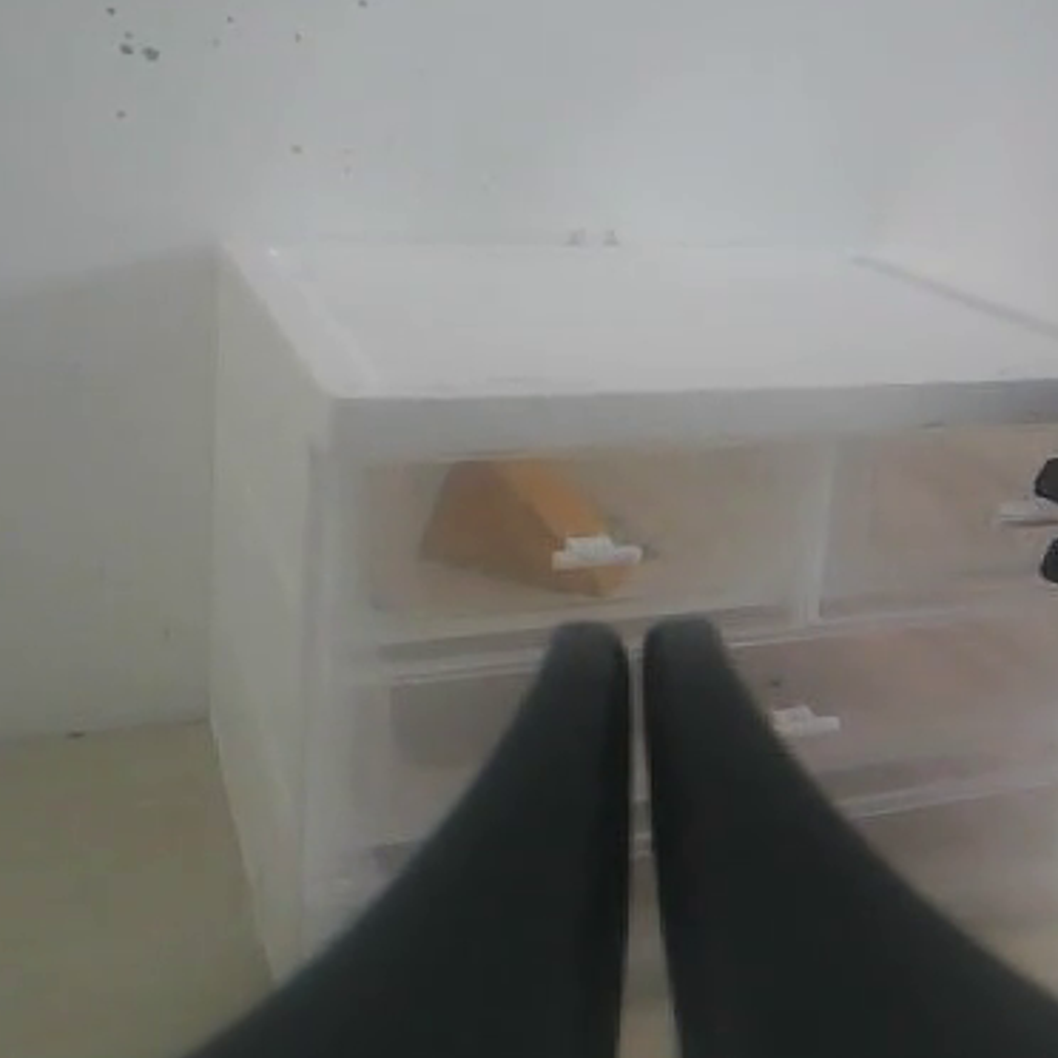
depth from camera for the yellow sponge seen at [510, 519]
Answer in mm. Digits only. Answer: 441
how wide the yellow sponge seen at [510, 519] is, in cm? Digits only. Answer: 3.9
